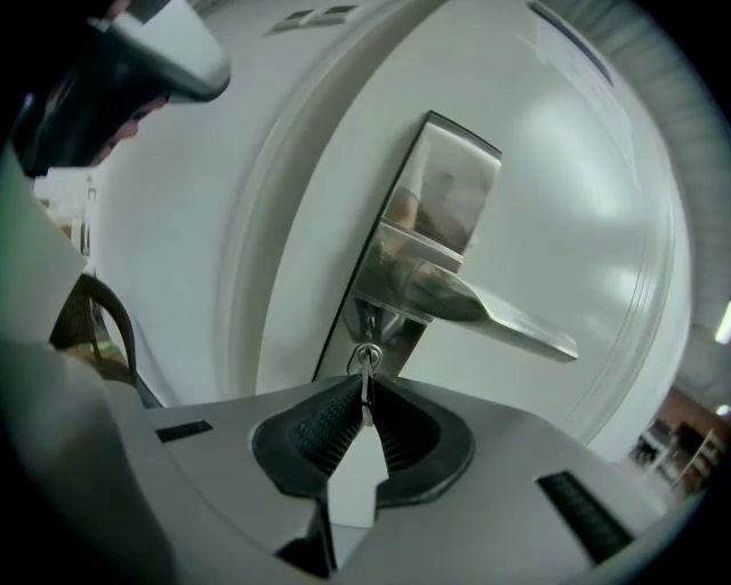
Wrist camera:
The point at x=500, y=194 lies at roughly 115 millimetres from the camera.
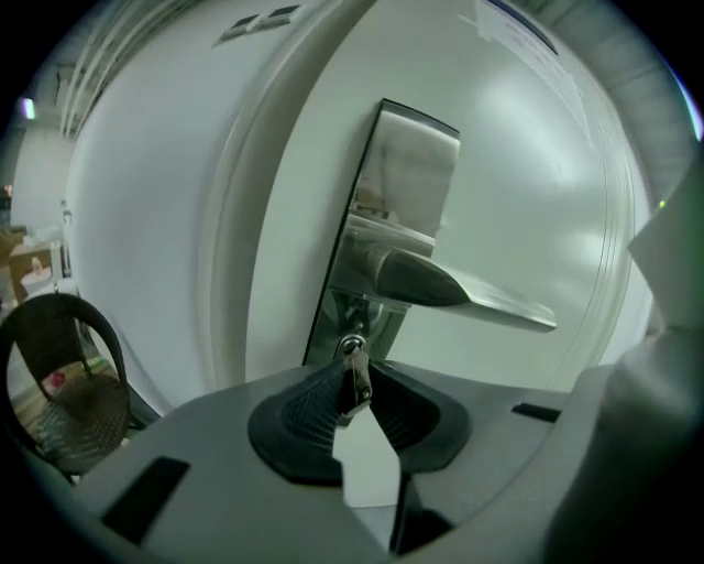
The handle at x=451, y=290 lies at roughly 64 millimetres from the camera.
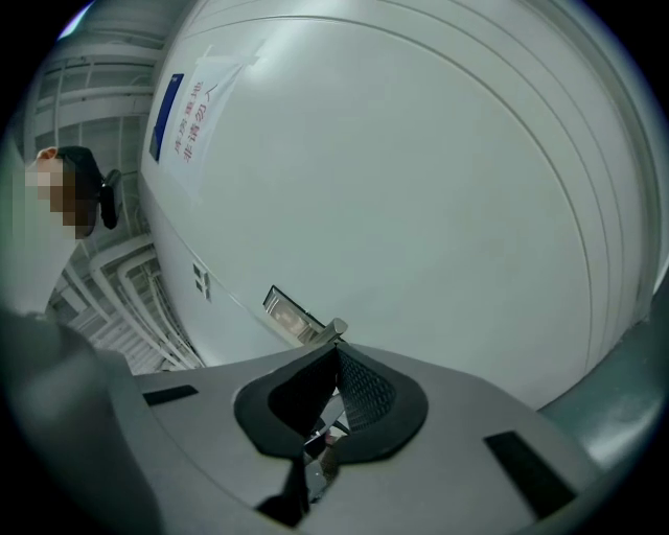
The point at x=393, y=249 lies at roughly 191 millimetres from the camera.
